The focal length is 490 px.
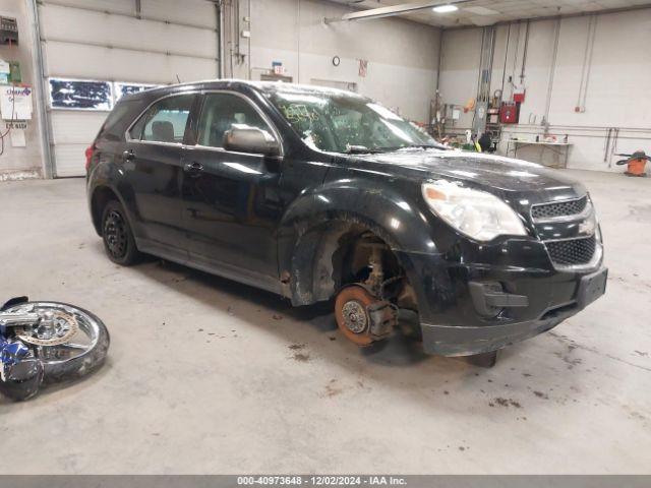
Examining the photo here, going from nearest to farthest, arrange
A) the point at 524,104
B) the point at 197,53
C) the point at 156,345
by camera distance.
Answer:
the point at 156,345
the point at 197,53
the point at 524,104

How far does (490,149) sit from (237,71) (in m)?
6.99

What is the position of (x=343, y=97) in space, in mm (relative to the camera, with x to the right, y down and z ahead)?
(120, -988, 3264)

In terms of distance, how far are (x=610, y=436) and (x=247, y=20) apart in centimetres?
1101

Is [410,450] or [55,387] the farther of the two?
[55,387]

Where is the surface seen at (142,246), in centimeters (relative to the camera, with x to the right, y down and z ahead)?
(-139, 2, 371)

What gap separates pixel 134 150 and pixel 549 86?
12.9m

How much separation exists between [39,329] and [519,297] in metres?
2.23

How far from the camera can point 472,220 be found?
2.05 m

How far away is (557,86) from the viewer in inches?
521

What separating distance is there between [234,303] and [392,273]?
122 centimetres

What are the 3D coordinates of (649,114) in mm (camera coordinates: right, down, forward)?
(7969, -3190, 11945)

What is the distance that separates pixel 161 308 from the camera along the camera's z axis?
10.5 feet

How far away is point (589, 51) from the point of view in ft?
41.3

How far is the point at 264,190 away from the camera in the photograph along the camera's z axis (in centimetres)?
271

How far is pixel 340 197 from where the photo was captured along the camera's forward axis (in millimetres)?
2355

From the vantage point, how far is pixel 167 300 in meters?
3.34

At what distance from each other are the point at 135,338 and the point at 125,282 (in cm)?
104

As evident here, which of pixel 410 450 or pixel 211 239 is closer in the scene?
pixel 410 450

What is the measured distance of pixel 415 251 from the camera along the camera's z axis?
6.87 feet

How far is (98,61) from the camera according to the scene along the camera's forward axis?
9.23 m

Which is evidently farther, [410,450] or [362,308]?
[362,308]

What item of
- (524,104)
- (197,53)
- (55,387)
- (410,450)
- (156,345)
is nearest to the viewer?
(410,450)
